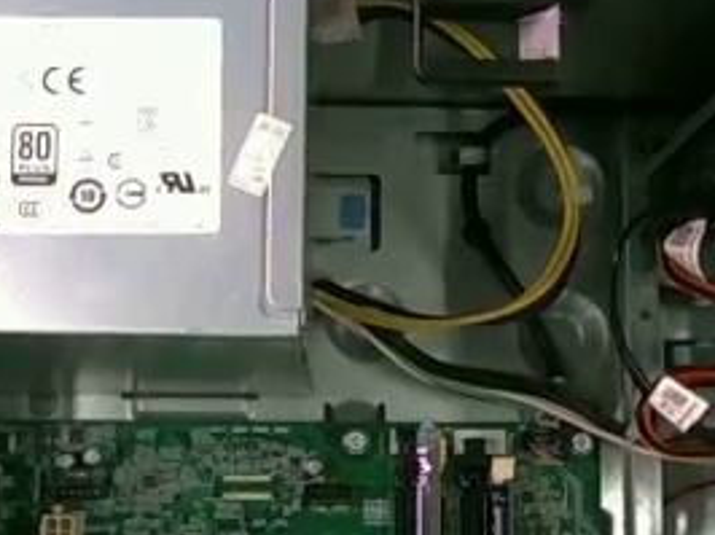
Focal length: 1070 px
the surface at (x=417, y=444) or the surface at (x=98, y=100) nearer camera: The surface at (x=98, y=100)
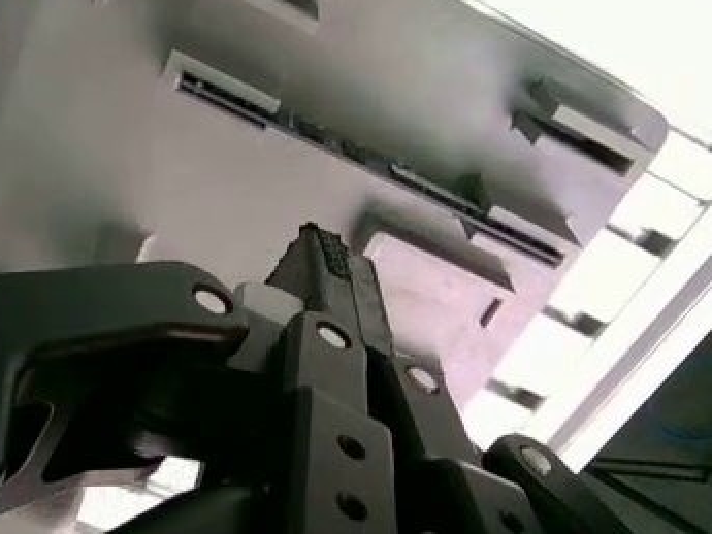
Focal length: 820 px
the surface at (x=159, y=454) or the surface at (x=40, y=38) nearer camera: The surface at (x=159, y=454)
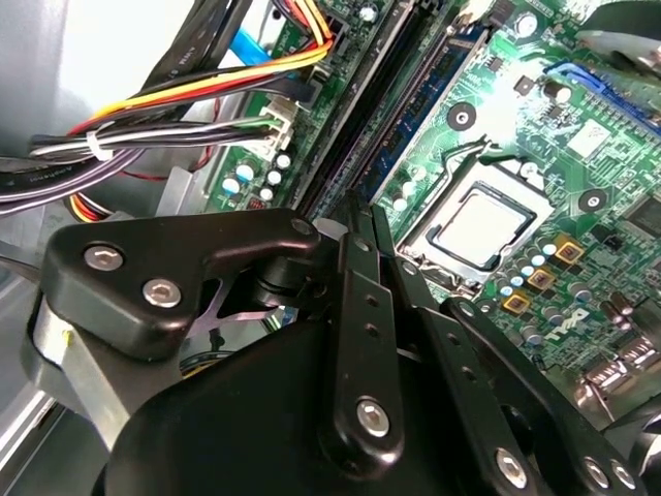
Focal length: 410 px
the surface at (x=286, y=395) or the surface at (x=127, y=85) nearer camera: The surface at (x=286, y=395)
